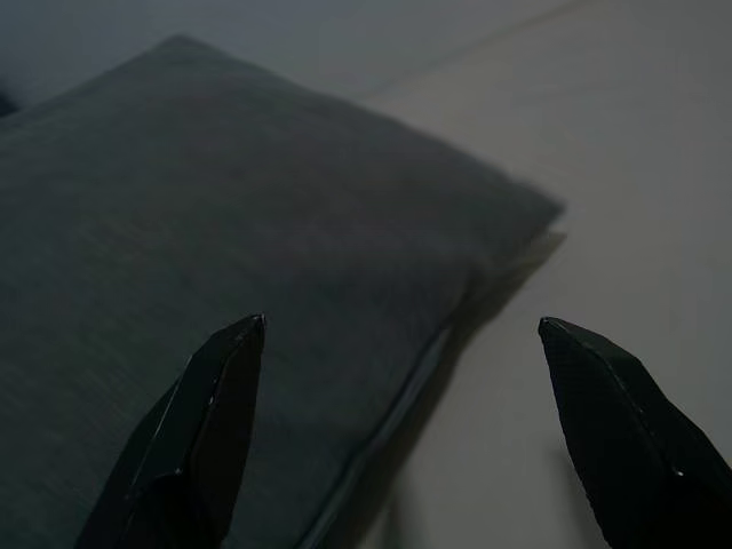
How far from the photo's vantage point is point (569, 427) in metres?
0.097

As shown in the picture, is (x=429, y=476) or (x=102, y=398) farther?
(x=429, y=476)

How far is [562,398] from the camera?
102 mm

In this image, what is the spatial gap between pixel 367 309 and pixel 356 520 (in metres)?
0.096

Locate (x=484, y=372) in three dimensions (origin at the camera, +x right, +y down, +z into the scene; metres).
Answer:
(0.060, 0.054, 0.235)

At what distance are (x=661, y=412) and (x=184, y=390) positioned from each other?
7.9cm

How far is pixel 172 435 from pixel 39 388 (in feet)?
0.345

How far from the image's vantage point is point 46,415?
5.51 inches

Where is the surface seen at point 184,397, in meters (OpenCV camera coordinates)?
(-0.030, 0.022, 0.077)

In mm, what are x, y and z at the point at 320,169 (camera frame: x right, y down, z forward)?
(-23, -49, 235)

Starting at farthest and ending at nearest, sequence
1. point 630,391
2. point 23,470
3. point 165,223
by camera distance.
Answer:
1. point 165,223
2. point 23,470
3. point 630,391

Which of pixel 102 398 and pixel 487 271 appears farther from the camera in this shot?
pixel 487 271

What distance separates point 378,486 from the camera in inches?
8.37

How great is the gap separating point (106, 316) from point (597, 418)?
0.535ft

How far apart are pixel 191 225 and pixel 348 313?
0.074 metres

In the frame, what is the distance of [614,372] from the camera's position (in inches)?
3.30

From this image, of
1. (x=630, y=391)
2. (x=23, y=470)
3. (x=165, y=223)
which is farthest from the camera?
(x=165, y=223)

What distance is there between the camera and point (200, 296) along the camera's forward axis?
166 millimetres

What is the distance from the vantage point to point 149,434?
72mm

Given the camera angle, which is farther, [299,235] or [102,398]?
[299,235]

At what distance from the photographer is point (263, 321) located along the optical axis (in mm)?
113

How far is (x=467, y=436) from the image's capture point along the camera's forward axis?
0.699ft

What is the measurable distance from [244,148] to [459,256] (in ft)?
0.381
